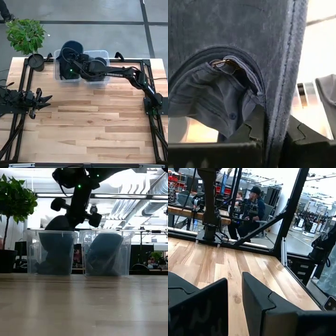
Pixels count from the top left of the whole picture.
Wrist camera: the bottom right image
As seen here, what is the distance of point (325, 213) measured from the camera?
4.283m

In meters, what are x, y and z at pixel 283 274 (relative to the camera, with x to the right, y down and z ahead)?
(0.126, 0.093, 0.653)

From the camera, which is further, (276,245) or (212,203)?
(276,245)

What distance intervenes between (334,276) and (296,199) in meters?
2.317

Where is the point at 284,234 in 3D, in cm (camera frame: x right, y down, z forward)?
(16.7, -9.1, 81.9)

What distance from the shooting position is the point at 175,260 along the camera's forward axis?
51.0cm

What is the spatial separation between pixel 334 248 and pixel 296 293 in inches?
102.36

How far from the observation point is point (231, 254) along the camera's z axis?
2.346 feet

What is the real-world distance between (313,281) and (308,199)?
2.454 m

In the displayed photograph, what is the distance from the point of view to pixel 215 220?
0.701m

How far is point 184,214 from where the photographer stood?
1749 mm

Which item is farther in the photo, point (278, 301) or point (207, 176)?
point (207, 176)

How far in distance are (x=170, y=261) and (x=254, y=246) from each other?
1.558ft

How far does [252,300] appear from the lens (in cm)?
7.9

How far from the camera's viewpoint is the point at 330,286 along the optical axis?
2739mm

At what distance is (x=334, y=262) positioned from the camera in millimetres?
2767

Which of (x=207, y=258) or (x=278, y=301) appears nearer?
(x=278, y=301)
